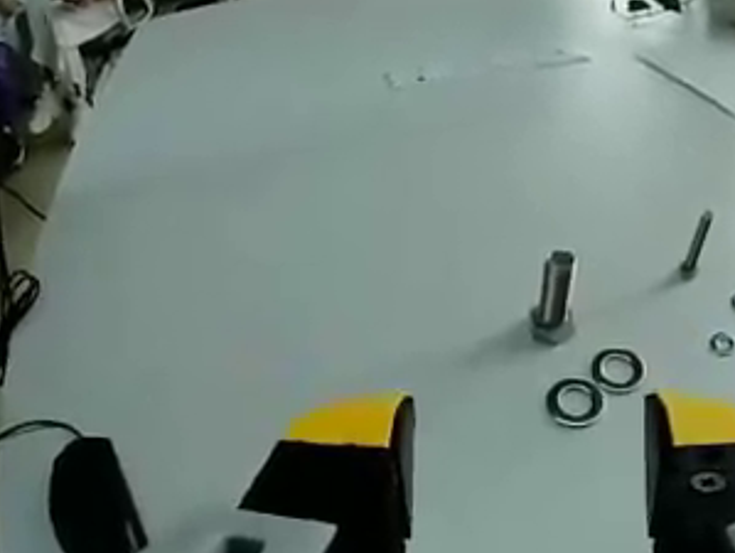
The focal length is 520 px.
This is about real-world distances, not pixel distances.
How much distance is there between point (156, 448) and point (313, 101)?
457mm

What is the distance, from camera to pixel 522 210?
1.435 feet

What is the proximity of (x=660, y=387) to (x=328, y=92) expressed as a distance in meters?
0.527

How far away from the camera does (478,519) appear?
26.6 centimetres

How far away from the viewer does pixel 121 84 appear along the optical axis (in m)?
0.759

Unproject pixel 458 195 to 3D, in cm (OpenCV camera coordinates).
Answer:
(8.3, -7.4, 46.4)

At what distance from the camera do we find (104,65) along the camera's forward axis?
2415mm

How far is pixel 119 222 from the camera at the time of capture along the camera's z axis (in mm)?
497

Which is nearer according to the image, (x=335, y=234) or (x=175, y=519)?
(x=175, y=519)

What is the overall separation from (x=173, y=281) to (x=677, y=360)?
397 mm

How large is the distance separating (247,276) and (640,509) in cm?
33.0

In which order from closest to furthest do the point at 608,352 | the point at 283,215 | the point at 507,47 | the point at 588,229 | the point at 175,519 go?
1. the point at 175,519
2. the point at 608,352
3. the point at 588,229
4. the point at 283,215
5. the point at 507,47

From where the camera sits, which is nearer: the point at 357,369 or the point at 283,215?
the point at 357,369

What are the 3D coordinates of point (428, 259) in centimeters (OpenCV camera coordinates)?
(4.9, -1.4, 41.2)

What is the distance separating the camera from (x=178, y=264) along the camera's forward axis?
0.444 m

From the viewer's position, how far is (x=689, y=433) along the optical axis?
8.1 cm

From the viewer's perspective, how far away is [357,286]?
402 millimetres
